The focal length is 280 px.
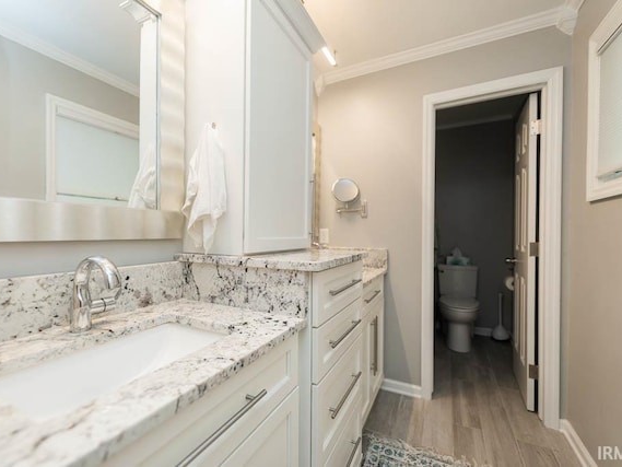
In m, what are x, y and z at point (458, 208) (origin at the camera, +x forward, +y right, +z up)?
(3.41, 1.75, 0.30)

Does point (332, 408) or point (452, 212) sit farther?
point (452, 212)

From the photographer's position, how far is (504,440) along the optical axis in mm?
1580

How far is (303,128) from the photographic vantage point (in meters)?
1.42

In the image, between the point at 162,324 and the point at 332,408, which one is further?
the point at 332,408

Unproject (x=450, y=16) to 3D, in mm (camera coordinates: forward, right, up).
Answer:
(1692, 824, 1280)

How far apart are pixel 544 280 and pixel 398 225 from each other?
0.89 metres

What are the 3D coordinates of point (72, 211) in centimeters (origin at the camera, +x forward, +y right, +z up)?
(79, -70, 6)

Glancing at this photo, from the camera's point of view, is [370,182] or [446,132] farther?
[446,132]

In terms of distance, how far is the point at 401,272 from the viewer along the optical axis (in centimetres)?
202

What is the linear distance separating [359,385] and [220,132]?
4.18 feet

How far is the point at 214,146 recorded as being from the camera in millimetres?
1025

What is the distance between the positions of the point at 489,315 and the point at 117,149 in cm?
372

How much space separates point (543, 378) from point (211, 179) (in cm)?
215

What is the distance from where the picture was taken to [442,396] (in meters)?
1.98

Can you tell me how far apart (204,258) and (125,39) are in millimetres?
825

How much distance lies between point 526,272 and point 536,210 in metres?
0.41

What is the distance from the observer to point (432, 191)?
1.95 meters

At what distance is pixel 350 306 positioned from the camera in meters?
1.21

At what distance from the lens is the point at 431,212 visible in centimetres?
194

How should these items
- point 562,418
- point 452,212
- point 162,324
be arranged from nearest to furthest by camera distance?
point 162,324 → point 562,418 → point 452,212

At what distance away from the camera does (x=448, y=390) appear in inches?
80.5

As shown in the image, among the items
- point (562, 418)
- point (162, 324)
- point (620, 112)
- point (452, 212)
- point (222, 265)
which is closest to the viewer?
point (162, 324)
